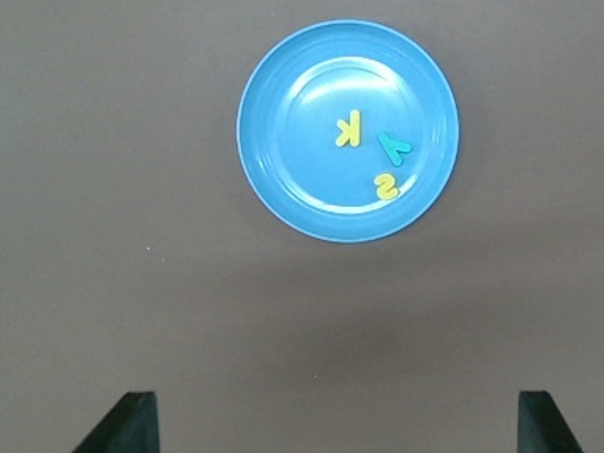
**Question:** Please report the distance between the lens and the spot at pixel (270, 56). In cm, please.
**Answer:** 53.4 centimeters.

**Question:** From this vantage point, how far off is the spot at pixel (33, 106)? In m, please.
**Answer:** 0.595 meters.

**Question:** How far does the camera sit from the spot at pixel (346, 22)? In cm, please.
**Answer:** 51.9 centimeters.

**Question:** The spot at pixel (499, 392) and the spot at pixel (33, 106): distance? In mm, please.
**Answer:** 517 millimeters.

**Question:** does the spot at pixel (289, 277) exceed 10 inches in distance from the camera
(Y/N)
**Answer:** Y.

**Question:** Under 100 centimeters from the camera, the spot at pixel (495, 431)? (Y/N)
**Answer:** Y.

